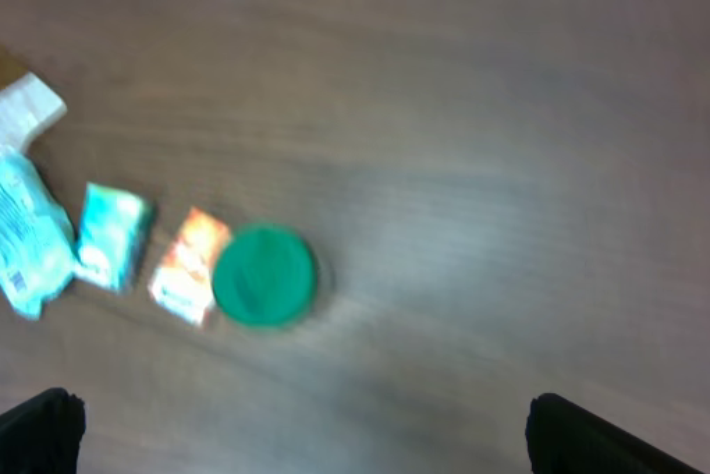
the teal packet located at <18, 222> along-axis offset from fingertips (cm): 27.8
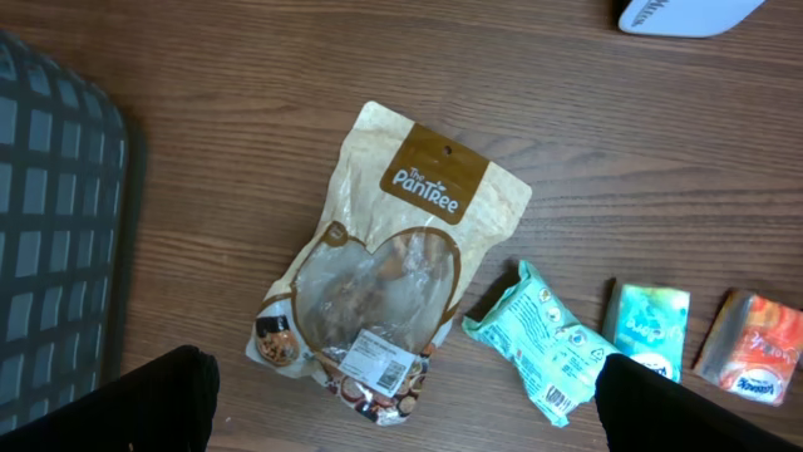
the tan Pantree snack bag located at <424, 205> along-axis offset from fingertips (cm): 21.4
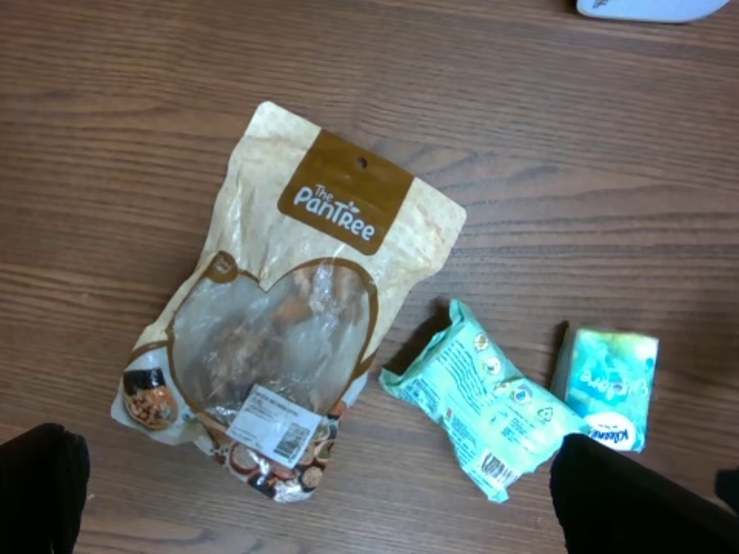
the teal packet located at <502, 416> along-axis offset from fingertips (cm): 17.0
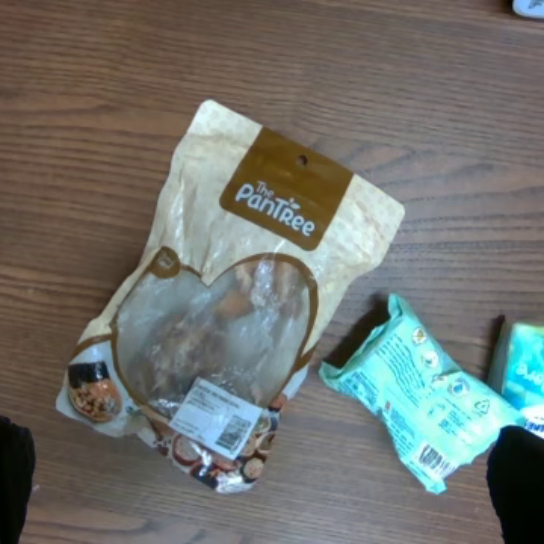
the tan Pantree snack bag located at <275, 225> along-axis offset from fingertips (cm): 21.7
